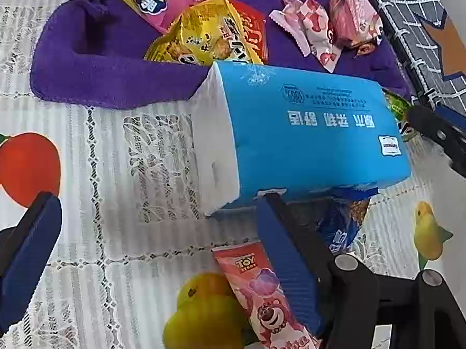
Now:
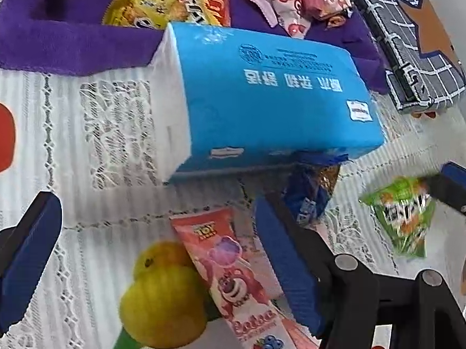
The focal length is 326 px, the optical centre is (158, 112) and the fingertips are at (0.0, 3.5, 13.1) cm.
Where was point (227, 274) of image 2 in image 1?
[266, 303]
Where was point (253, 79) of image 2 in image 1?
[295, 120]
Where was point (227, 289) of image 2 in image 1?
[265, 317]
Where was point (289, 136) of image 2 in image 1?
[326, 174]
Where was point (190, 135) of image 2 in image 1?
[238, 176]
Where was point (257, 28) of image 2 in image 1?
[295, 62]
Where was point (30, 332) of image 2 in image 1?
out of view
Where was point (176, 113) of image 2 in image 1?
[222, 151]
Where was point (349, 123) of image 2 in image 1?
[381, 158]
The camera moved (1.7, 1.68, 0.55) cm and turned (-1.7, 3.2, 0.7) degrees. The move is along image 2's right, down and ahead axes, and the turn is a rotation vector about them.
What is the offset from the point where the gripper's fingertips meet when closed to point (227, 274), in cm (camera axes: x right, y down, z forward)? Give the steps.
Same point in image 1: (266, 303)
Lens distortion: too large to triangulate
Estimated depth ~ 15.3 cm
Right of the camera ~ 3.6 cm
Down from the camera ~ 8.4 cm
From the fingertips = (right, down, depth) - fingertips = (3.6, 8.4, 15.3) - (0.0, 3.5, 13.1) = (3.6, 4.9, 2.2) cm
Between the fingers? no
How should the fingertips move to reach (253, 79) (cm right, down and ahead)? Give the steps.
Same point in image 1: (295, 120)
Lens distortion: small
With the camera's turn undone = (295, 120) rotated by (1.7, -3.2, -0.7) degrees = (274, 109)
Parallax in y = 109 - 79 = 30 px
Pixels from centre = 109 - 112 = -3 px
Depth = (focal length * move down - pixels from centre * move ahead) / parallax = (326 * 1.68 - (-3) * 0.55) / 30 = (547.68 - (-1.65)) / 30 = 549.33 / 30 = 18.3 cm
Right of the camera ~ 5.5 cm
Down from the camera ~ -2.0 cm
From the fingertips = (right, down, depth) - fingertips = (5.5, -2.0, 18.3) - (0.0, 3.5, 13.1) = (5.5, -5.5, 5.2) cm
Between the fingers? no
